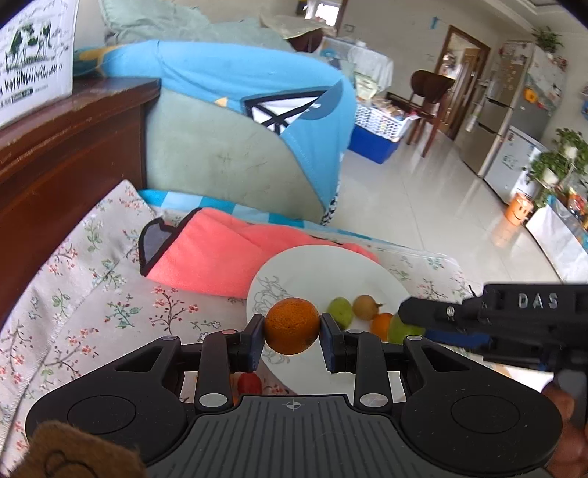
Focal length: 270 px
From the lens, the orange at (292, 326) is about 126 mm away.
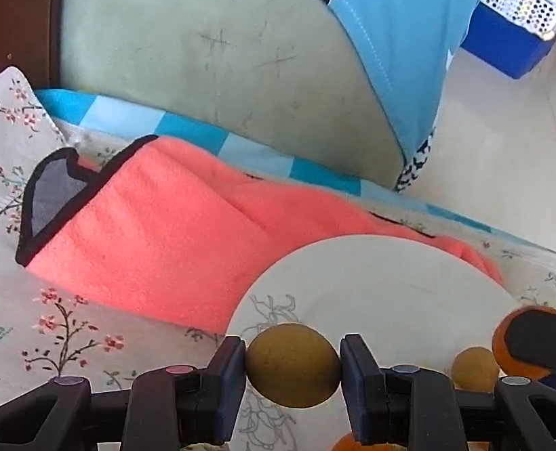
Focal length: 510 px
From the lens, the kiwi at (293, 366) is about 127 mm away.
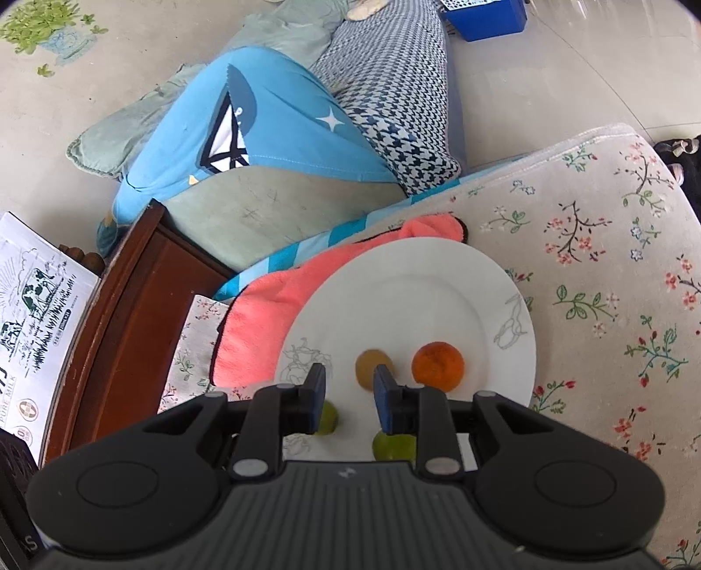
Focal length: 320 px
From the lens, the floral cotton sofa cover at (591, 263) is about 171 mm away.
